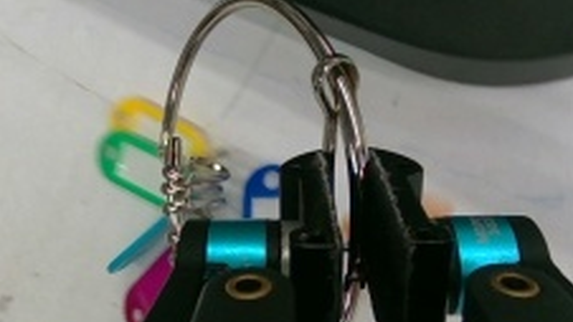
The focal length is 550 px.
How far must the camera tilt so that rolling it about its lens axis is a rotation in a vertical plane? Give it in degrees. Approximately 70°.
